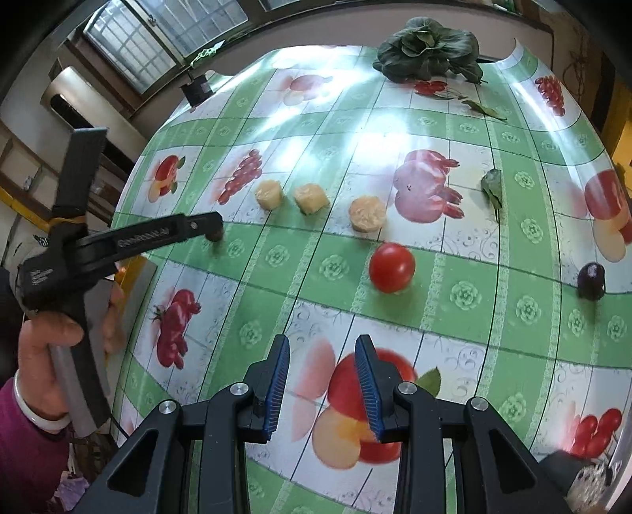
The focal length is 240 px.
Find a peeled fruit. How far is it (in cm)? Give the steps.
Pixel: (310, 197)
Endpoints: (297, 204), (324, 191)
Span in the image = sqrt((324 - 297)**2 + (204 - 191)**2) = 30 px
True span ~ 2.5 cm
Distance from the camera = focal length * true span / span in the image = 240 * 2.5 / 30 = 20.0 cm
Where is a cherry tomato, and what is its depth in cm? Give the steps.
Pixel: (391, 266)
Endpoints: (383, 292), (399, 244)
Span in the image = sqrt((399 - 383)**2 + (292 - 244)**2) = 51 px
True span ~ 3.3 cm
Distance from the camera = focal length * true span / span in the image = 240 * 3.3 / 51 = 15.5 cm
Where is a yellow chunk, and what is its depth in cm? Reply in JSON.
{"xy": [268, 193], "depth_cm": 21.4}
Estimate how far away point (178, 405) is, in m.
0.064
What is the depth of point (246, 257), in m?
0.221
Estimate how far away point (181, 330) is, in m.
0.220
